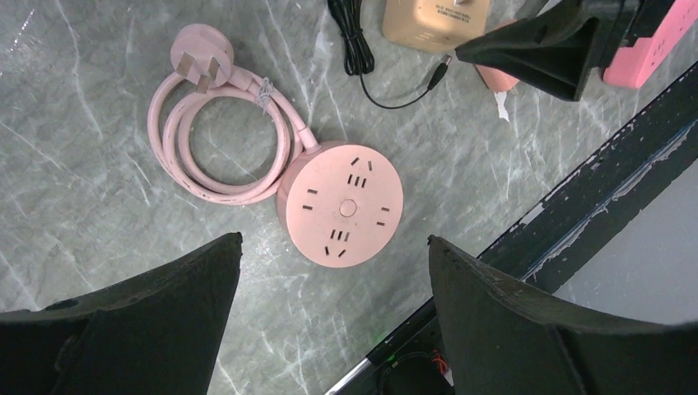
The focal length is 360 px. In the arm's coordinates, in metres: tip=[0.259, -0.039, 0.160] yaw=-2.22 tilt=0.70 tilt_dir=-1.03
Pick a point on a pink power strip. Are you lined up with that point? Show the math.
Pink power strip: at (638, 59)
Where the gripper would land if it went straight down: (291, 185)
Gap right in the picture ≈ 0.326 m
Gap up in the picture ≈ 0.103 m
Picture right, in the arm's axes = (cos(yaw), sin(yaw)) = (cos(-2.22), sin(-2.22)) = (-0.605, -0.797)
Picture up, in the arm's axes = (-sin(yaw), cos(yaw)) = (0.797, -0.605)
Move = gap right × picture right + gap up × picture up = 0.326 × (-0.605, -0.797) + 0.103 × (0.797, -0.605) = (-0.115, -0.322) m
Goal = tip + move = (0.259, -0.039) + (-0.115, -0.322) = (0.144, -0.361) m
Length of the move = √((-0.115)² + (-0.322)²) = 0.342 m
Lined up (within 0.02 m)? 0.342 ≥ 0.02, so no
